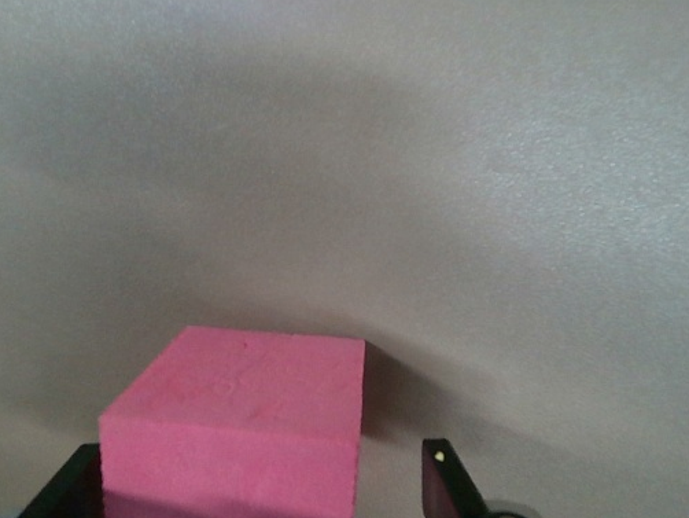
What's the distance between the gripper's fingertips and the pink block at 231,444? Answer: 5.8 cm
